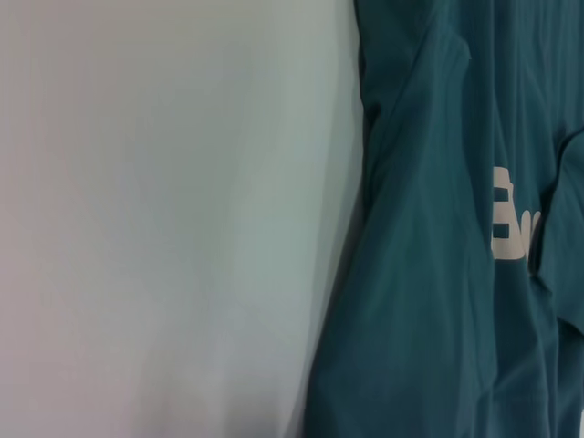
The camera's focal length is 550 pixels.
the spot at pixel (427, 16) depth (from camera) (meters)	0.21
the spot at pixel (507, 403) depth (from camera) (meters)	0.32
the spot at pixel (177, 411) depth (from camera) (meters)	0.14
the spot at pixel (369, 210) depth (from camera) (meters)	0.22
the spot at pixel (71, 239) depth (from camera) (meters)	0.12
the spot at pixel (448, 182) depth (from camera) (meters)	0.28
